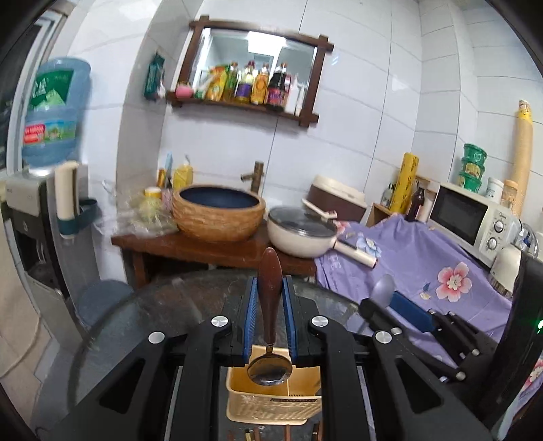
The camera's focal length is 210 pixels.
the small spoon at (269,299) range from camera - 115 millimetres
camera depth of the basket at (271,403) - 176 millimetres
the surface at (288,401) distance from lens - 171 millimetres
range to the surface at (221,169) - 1021 millimetres
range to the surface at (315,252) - 751 millimetres
